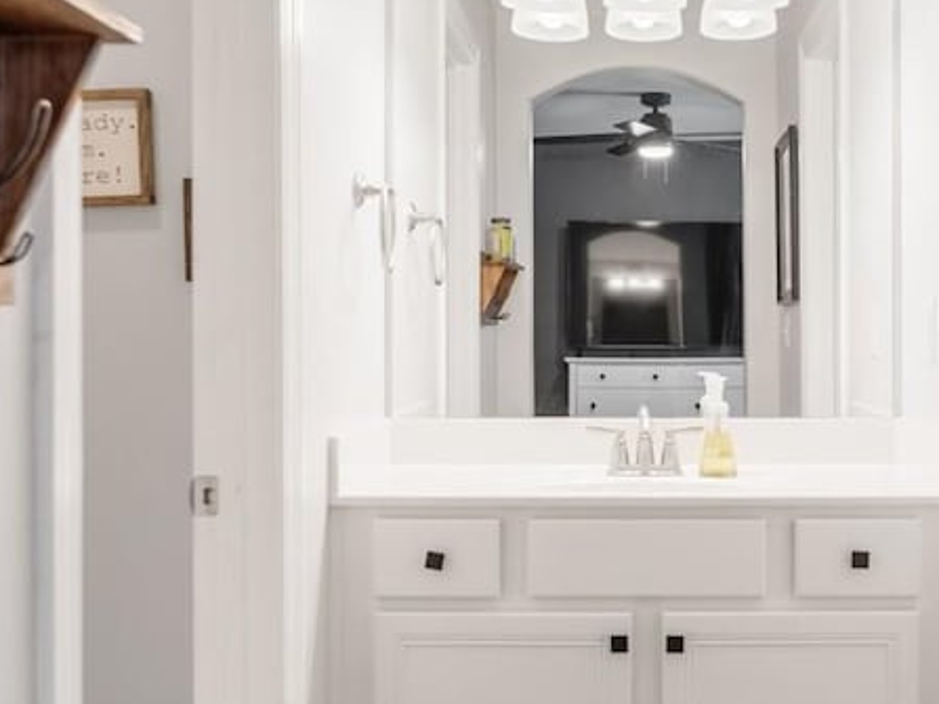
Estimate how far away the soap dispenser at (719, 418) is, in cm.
289.3
